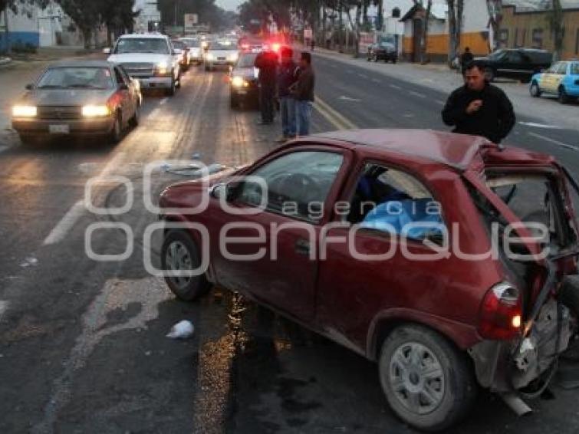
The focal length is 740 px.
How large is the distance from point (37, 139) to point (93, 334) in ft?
33.5

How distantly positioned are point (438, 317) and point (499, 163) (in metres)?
1.09

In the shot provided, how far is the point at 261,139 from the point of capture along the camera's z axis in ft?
48.4

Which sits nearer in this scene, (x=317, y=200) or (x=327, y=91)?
(x=317, y=200)

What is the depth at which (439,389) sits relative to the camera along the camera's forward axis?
3.81 m

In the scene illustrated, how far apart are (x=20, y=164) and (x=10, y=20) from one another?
51716 millimetres

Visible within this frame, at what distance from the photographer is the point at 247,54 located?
72.9ft

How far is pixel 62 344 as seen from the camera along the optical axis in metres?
5.00

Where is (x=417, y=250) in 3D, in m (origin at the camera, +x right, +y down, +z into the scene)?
(0.67, 0.17, 3.86)

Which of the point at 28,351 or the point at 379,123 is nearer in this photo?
the point at 28,351

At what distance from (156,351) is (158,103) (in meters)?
17.9

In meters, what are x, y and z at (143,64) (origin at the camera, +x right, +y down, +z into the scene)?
(-4.64, -4.85, 23.59)

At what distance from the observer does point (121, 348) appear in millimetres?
4960

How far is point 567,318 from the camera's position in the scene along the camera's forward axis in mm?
4299

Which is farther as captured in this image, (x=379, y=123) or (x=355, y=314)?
(x=379, y=123)

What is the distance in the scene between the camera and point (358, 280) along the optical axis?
4096mm

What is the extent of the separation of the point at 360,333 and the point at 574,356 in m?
1.53

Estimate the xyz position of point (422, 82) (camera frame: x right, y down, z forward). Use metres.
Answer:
(6.48, -6.53, 35.93)

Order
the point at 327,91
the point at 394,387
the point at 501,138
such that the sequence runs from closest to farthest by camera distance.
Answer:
the point at 394,387 → the point at 501,138 → the point at 327,91

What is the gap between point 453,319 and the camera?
12.0 feet

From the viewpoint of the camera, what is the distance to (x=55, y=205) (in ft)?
29.9

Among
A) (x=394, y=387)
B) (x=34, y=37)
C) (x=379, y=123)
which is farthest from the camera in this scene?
(x=34, y=37)

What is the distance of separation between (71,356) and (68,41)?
258 feet
